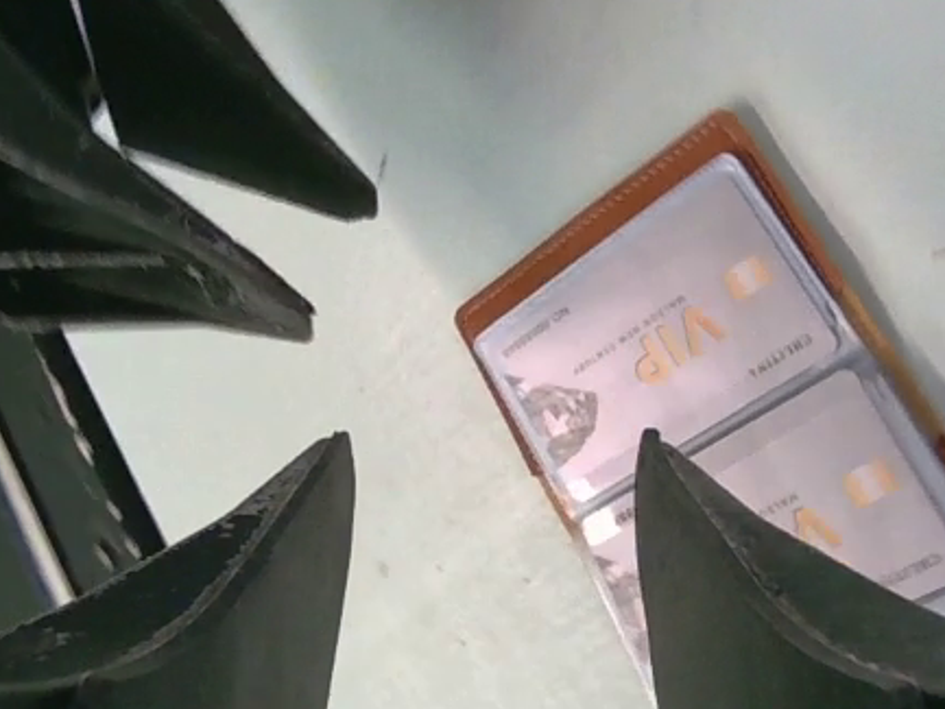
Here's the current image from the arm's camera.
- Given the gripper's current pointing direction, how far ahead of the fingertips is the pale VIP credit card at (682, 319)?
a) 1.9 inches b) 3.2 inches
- b)
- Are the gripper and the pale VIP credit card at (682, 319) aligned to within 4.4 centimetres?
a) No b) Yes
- a)
